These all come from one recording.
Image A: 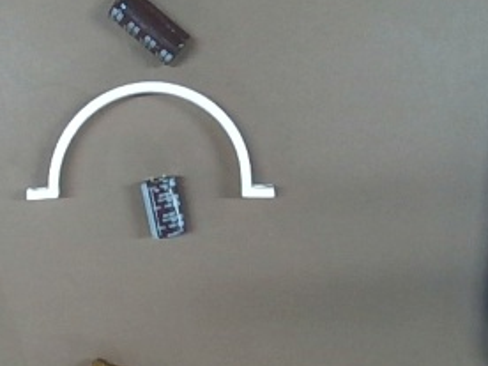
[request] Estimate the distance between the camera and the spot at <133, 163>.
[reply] 562 mm.
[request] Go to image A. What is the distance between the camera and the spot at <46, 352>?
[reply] 565 mm.
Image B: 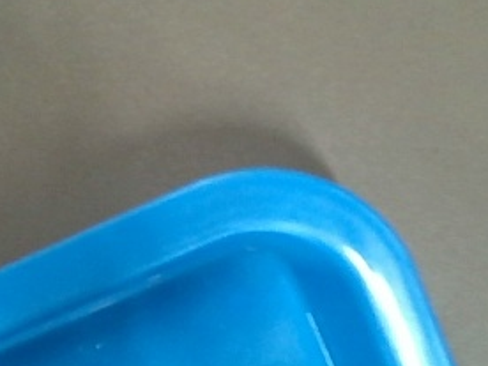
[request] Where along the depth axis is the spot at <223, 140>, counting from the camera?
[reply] 179 mm.
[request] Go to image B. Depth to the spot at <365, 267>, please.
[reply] 153 mm.
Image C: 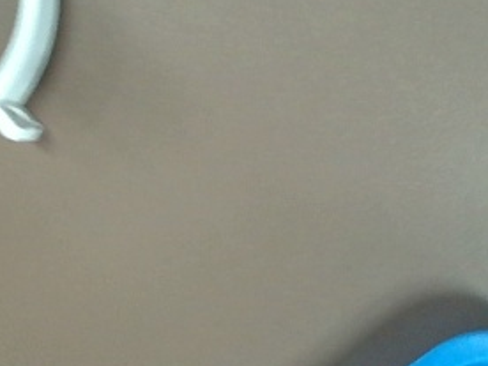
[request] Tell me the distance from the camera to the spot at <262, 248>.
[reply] 346 mm.
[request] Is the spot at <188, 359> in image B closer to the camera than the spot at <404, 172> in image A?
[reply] Yes.
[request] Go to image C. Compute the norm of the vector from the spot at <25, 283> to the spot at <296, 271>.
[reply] 145 mm.
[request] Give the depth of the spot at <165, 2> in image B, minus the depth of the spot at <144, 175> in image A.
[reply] -391 mm.
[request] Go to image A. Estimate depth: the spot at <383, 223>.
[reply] 595 mm.
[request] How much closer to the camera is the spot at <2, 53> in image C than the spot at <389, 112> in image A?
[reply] 252 mm.
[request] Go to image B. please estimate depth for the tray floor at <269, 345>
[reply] 185 mm.
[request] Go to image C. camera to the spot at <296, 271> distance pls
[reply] 346 mm.
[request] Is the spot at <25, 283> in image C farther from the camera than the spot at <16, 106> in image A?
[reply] No.
